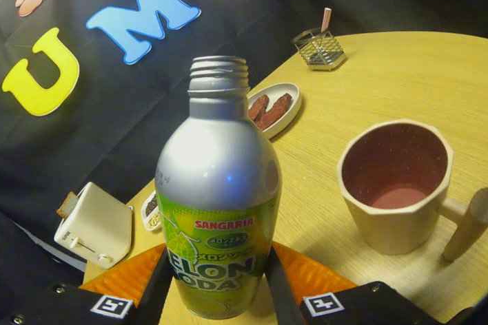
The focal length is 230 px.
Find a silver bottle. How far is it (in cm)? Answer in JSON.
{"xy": [217, 190], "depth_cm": 8.4}
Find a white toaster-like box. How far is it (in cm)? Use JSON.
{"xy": [96, 225], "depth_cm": 36.9}
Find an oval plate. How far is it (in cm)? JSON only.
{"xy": [275, 107], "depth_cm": 45.7}
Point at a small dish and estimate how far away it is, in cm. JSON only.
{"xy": [150, 211], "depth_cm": 45.5}
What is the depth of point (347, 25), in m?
0.630
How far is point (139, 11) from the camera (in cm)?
58.2
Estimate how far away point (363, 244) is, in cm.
16.8
